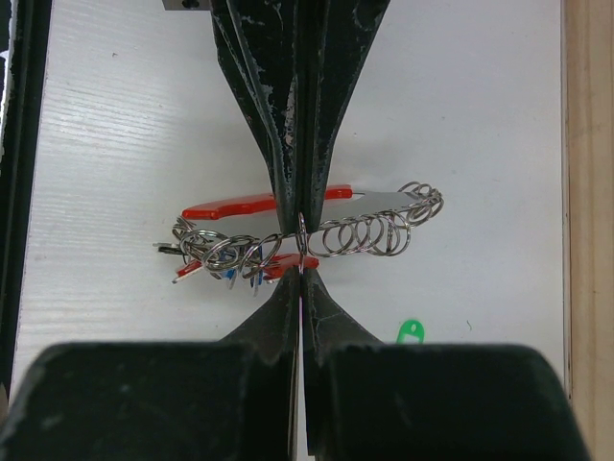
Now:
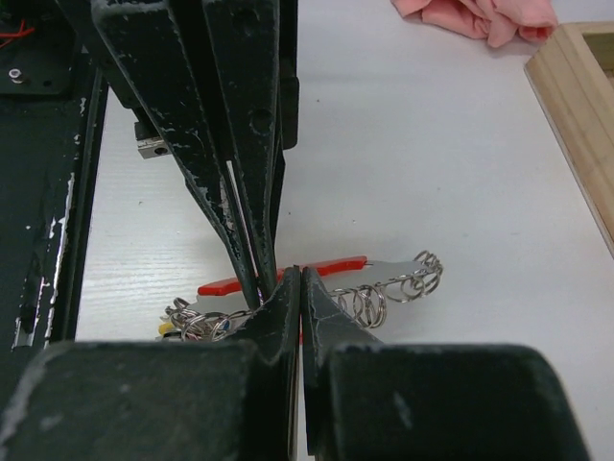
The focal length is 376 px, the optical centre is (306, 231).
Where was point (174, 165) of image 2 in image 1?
[160, 13]
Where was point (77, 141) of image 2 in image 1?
out of view
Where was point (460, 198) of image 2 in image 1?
[460, 133]
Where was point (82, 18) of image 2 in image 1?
moved
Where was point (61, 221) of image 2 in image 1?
[4, 55]
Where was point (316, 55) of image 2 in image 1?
out of view
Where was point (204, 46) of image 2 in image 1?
moved
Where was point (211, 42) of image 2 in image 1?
moved
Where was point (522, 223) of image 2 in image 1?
[504, 171]
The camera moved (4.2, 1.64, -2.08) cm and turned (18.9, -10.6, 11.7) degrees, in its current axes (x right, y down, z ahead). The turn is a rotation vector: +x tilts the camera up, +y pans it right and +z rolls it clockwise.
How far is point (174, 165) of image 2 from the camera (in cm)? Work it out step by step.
Match in image 1: (160, 13)
Lens distortion: small
With the camera's turn undone = (160, 13) rotated by (-18.9, 10.6, -11.7) degrees = (224, 184)
Shift in x = 224 - 174 = 50 px
Pixels from centre = 224 - 306 = -82 px
Depth = (focal length · move right - pixels from centre · move ahead) / shift = (376 · 4.2 - (-82) · (-2.08)) / 50 = (1579.2 - 170.56) / 50 = 1408.64 / 50 = 28.2 cm
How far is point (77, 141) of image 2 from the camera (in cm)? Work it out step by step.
Match in image 1: out of view, so can't triangulate
Estimated depth ≈ 28.1 cm
